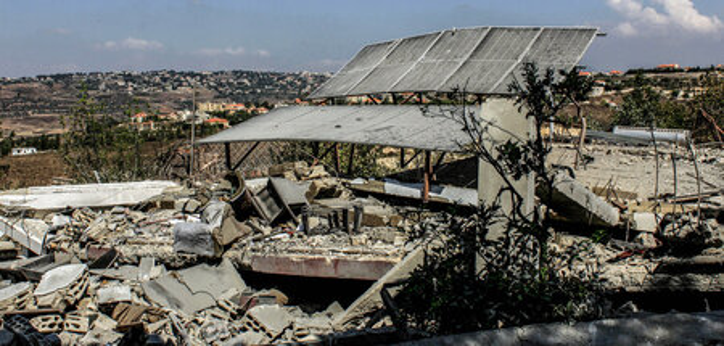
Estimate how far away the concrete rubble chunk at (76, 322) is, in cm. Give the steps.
Opposite edges: (63, 323), (90, 323)
True span ≈ 32.2 cm
Span in the image = 90 - 63 = 27 px
Focal length ≈ 500 px
Distance = focal length × true span / span in the image = 500 × 32.2 / 27 = 596.3 cm
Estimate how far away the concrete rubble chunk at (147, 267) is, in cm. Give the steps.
Opposite edges: (146, 257), (146, 280)
True span ≈ 33.5 cm
Span in the image = 280 - 257 = 23 px
Distance = focal length × true span / span in the image = 500 × 33.5 / 23 = 728.3 cm
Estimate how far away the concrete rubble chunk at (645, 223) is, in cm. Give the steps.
Opposite edges: (632, 222), (658, 222)
True span ≈ 30.9 cm
Span in the image = 658 - 632 = 26 px
Distance = focal length × true span / span in the image = 500 × 30.9 / 26 = 594.2 cm
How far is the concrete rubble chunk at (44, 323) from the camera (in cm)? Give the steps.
Opposite edges: (29, 322), (63, 319)
True span ≈ 40.2 cm
Span in the image = √((63 - 29)² + (322 - 319)²) = 34 px
Distance = focal length × true span / span in the image = 500 × 40.2 / 34 = 591.2 cm
